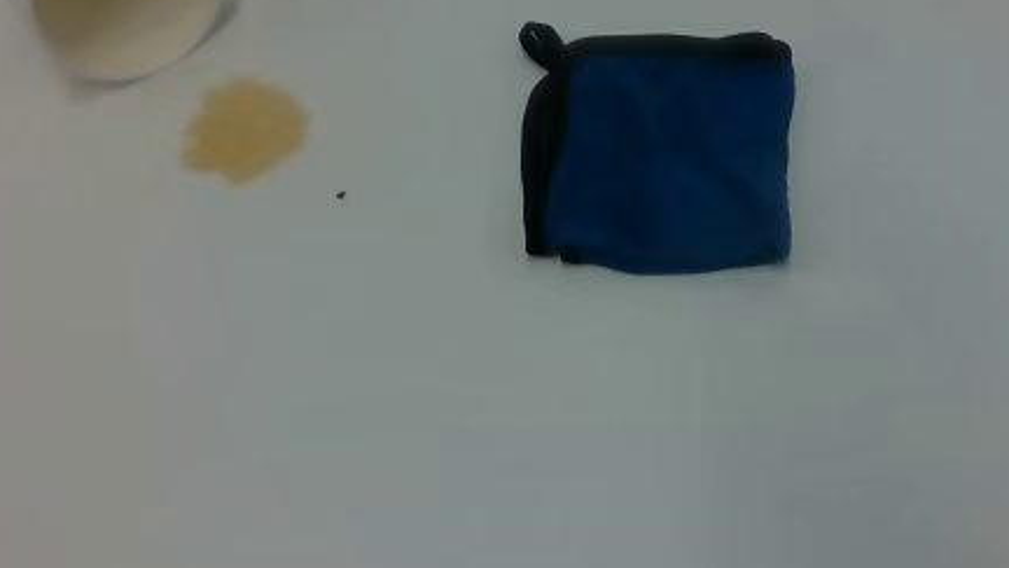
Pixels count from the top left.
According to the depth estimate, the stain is 0.609 meters from the camera.
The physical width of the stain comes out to 0.049 meters.
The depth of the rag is 0.578 meters.
